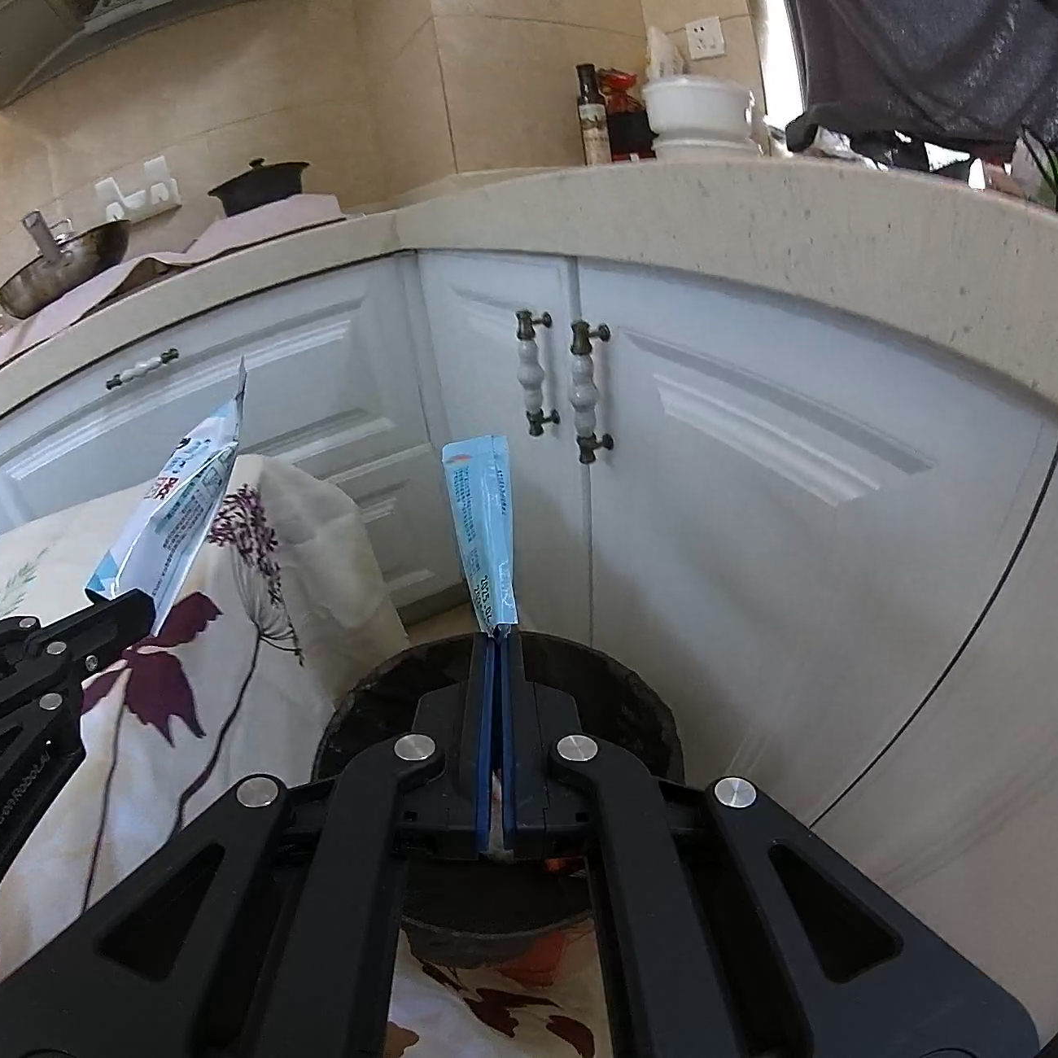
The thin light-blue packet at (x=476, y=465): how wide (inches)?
About 0.6 in
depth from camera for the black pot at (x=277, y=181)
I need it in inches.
About 26.9 in
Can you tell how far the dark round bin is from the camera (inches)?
About 13.0 in
